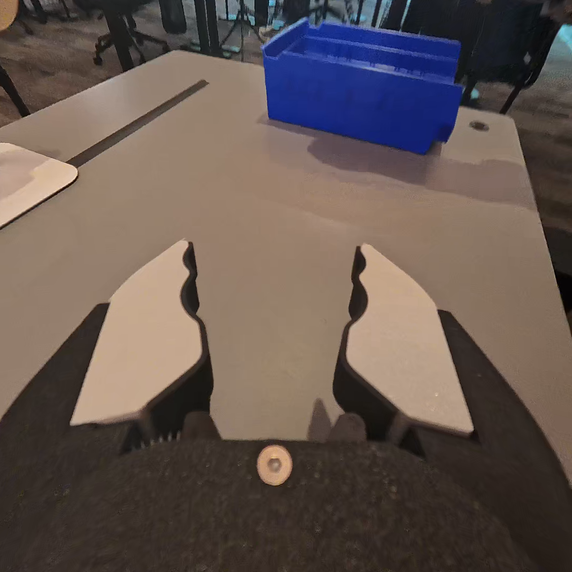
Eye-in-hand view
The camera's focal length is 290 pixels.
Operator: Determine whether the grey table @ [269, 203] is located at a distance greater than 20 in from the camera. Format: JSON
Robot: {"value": false}
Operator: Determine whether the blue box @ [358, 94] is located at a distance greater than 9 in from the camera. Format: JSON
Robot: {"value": true}
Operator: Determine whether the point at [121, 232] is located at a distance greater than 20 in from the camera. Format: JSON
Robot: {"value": false}
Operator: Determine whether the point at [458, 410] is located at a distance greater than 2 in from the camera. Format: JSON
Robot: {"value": true}
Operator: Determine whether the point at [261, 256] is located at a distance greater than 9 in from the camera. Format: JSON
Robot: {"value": true}
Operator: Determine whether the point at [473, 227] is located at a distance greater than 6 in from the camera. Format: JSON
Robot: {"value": true}
